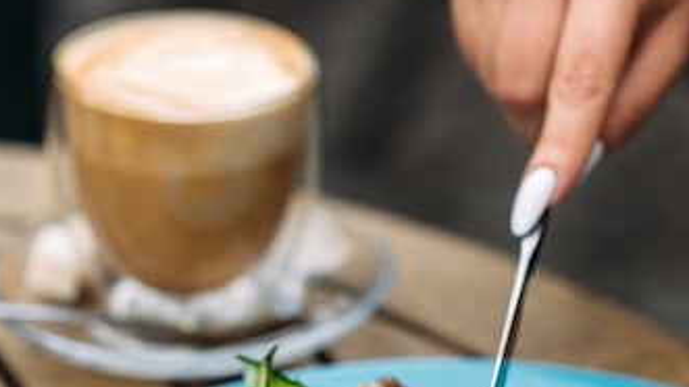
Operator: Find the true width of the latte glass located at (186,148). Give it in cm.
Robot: I'd estimate 9.4 centimetres.
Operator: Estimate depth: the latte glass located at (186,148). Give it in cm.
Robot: The camera is 94.2 centimetres from the latte glass located at (186,148).
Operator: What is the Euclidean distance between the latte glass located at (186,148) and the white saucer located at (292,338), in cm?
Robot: Close to 8.0 centimetres.
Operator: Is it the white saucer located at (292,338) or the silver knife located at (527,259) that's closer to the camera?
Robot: the silver knife
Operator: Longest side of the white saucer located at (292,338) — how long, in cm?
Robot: About 12.6 centimetres.
